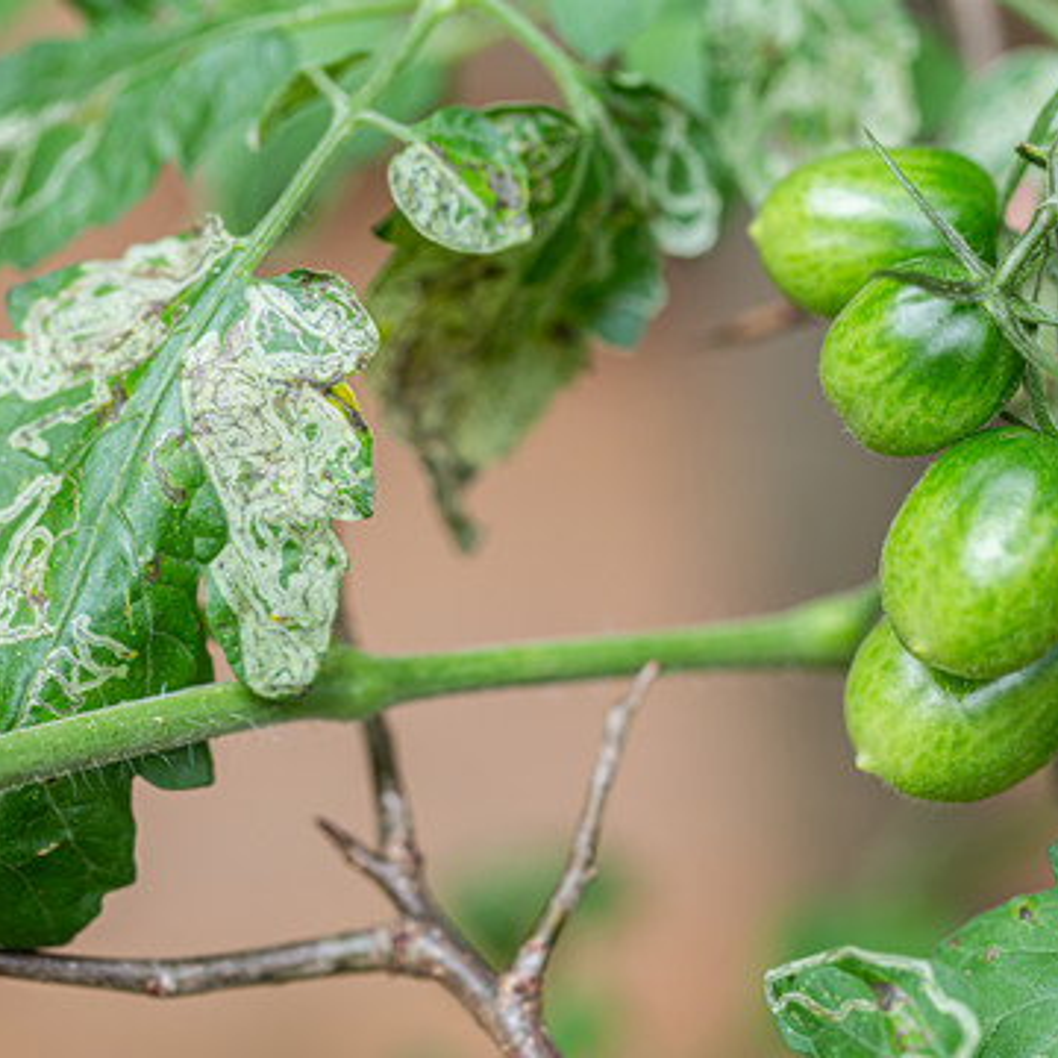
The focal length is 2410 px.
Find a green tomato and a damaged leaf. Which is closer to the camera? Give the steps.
Green tomato: at (974, 712), depth ≈ 31.2 cm
Damaged leaf: at (509, 307), depth ≈ 40.6 cm
Comparison: 31.2 < 40.6
Answer: green tomato
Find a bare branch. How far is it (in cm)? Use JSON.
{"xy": [583, 836], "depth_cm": 34.7}
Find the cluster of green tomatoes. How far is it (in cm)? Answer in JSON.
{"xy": [985, 492], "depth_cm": 29.5}
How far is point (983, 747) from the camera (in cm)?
31.3
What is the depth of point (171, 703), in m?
0.32
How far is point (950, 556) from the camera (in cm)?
29.6
